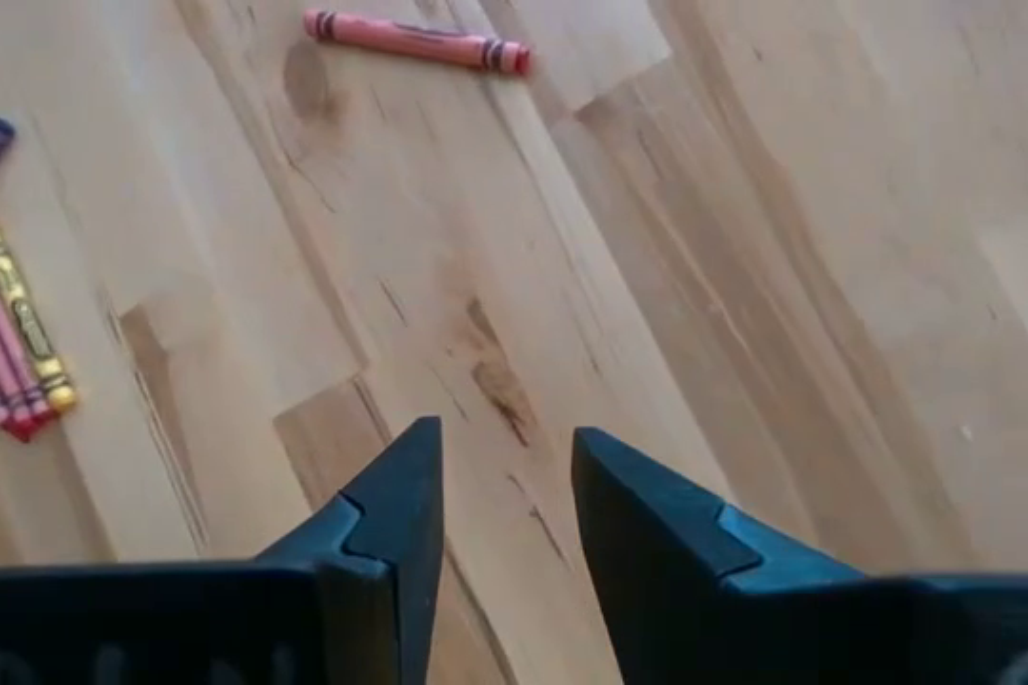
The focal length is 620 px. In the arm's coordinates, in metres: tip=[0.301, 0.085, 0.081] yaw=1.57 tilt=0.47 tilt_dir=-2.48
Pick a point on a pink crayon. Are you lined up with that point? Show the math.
Pink crayon: at (19, 425)
Spot straight below the gripper: (583, 405)
Error right in the image ~ -0.222 m
Error up in the image ~ -0.014 m
Image right, in the arm's axes = (cos(yaw), sin(yaw)) = (cos(1.57), sin(1.57)) = (0.001, 1.000)
Image up, in the arm's axes = (-sin(yaw), cos(yaw)) = (-1.000, 0.001)
Move = error right * image right + error up * image up = -0.222 * (0.001, 1.000) + (-0.014) * (-1.000, 0.001) = (0.014, -0.222) m
New position = tip + move = (0.301, 0.085) + (0.014, -0.222) = (0.315, -0.137) m
Distance to move = sqrt(0.014**2 + (-0.222)**2) = 0.222 m
Lined up (within 0.02 m)? 0.222 >= 0.02, so no
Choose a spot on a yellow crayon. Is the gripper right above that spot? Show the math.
Yellow crayon: at (10, 286)
Spot straight below the gripper: (583, 405)
Error right in the image ~ -0.232 m
Error up in the image ~ 0.042 m
Image right, in the arm's axes = (cos(yaw), sin(yaw)) = (cos(1.57), sin(1.57)) = (0.001, 1.000)
Image up, in the arm's axes = (-sin(yaw), cos(yaw)) = (-1.000, 0.001)
Move = error right * image right + error up * image up = -0.232 * (0.001, 1.000) + 0.042 * (-1.000, 0.001) = (-0.042, -0.232) m
New position = tip + move = (0.301, 0.085) + (-0.042, -0.232) = (0.259, -0.147) m
Distance to move = sqrt((-0.042)**2 + (-0.232)**2) = 0.236 m
Lined up (within 0.02 m)? 0.236 >= 0.02, so no
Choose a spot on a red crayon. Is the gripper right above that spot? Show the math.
Red crayon: at (10, 341)
Spot straight below the gripper: (583, 405)
Error right in the image ~ -0.229 m
Error up in the image ~ 0.019 m
Image right, in the arm's axes = (cos(yaw), sin(yaw)) = (cos(1.57), sin(1.57)) = (0.001, 1.000)
Image up, in the arm's axes = (-sin(yaw), cos(yaw)) = (-1.000, 0.001)
Move = error right * image right + error up * image up = -0.229 * (0.001, 1.000) + 0.019 * (-1.000, 0.001) = (-0.019, -0.229) m
New position = tip + move = (0.301, 0.085) + (-0.019, -0.229) = (0.282, -0.144) m
Distance to move = sqrt((-0.019)**2 + (-0.229)**2) = 0.230 m
Lined up (within 0.02 m)? 0.230 >= 0.02, so no
